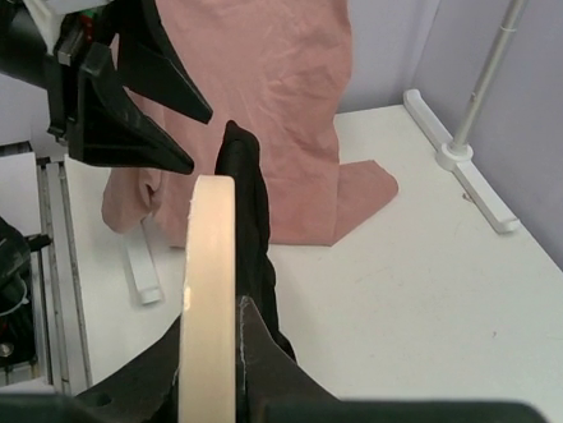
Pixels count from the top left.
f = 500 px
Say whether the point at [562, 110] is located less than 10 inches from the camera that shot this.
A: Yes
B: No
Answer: B
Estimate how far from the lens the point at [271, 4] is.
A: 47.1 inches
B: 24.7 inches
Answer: B
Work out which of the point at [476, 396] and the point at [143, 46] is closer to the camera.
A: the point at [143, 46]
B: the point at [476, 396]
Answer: A
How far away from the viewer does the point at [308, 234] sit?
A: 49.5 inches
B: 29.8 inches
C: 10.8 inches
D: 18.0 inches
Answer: B
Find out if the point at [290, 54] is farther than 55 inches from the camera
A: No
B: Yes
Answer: A
